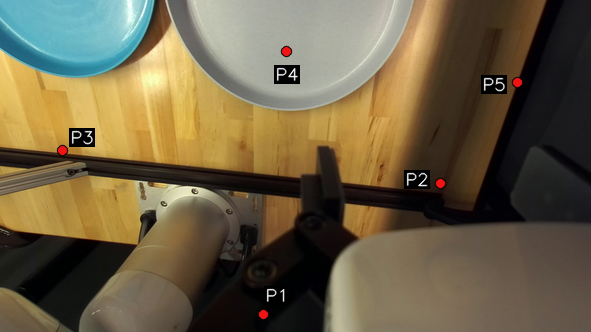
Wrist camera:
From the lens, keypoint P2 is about 42.4 cm away.
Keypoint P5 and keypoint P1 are 39.3 cm apart.
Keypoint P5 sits 35.7 cm from the camera.
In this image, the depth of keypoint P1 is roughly 8.7 cm.
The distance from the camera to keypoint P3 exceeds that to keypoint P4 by 10.1 cm.
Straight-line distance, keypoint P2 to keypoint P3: 52.4 cm.
